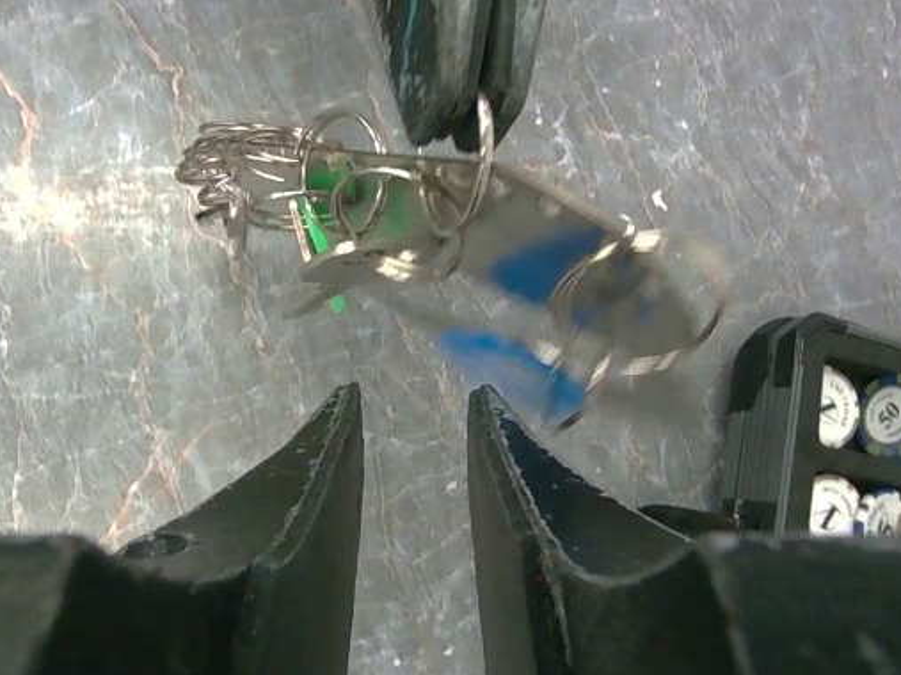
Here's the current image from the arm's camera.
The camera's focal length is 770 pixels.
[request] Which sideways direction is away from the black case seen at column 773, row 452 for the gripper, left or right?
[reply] Left.
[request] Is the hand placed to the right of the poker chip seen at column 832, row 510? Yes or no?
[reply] No.
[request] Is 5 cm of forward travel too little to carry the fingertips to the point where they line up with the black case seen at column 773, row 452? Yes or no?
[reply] Yes.
